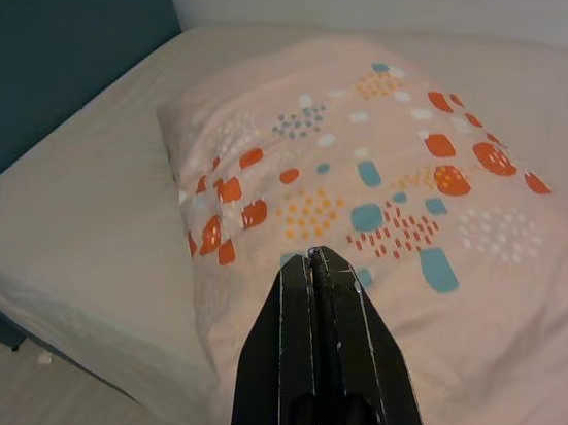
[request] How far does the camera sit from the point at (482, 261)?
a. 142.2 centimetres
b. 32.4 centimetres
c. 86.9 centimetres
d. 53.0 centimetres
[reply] b.
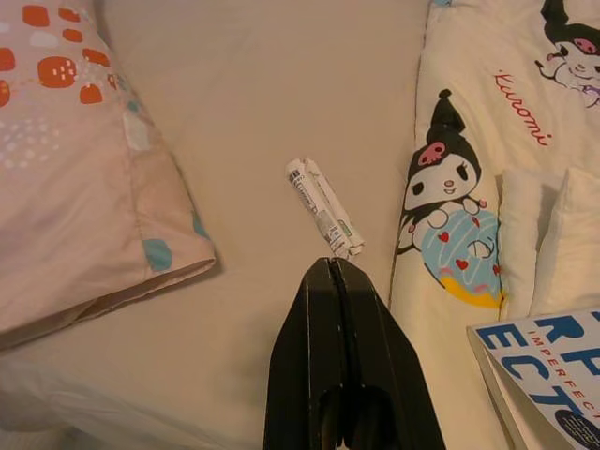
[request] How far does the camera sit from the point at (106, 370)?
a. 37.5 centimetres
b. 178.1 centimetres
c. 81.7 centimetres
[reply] a.
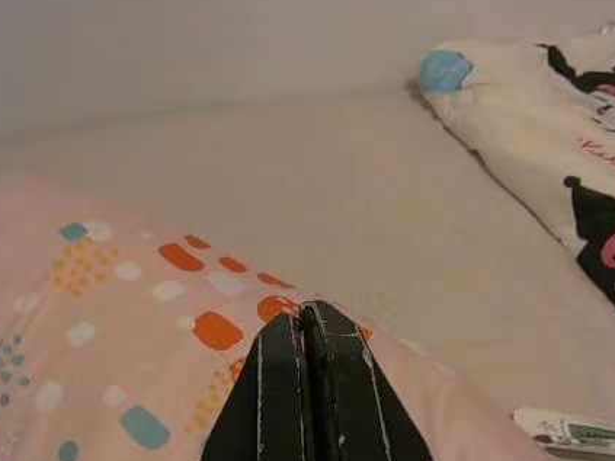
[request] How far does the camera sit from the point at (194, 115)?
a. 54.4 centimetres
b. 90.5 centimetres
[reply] b.
